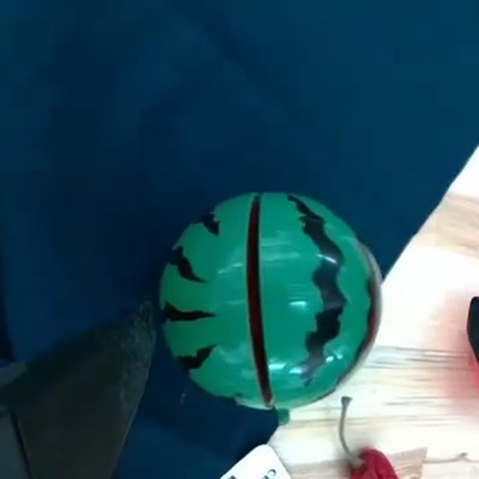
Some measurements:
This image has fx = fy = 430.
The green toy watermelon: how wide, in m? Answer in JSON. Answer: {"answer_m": 0.06}
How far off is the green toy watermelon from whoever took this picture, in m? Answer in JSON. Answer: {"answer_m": 0.10}
